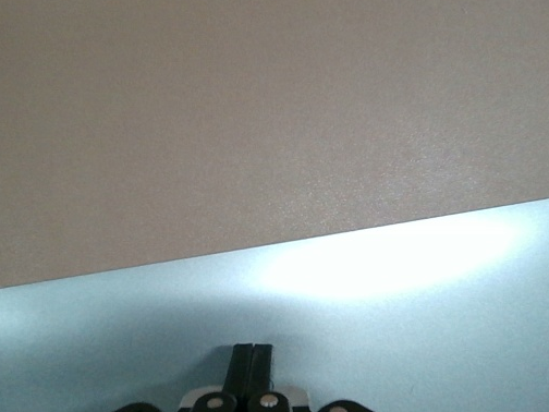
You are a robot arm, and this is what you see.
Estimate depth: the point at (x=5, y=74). Looks like 19.4 cm.
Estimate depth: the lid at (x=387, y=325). Looks like 18.3 cm.
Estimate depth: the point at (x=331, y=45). Looks like 20.6 cm.
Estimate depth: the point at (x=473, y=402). Looks like 18.0 cm.
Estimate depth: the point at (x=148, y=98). Looks like 19.7 cm.
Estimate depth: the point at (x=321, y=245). Looks like 18.8 cm.
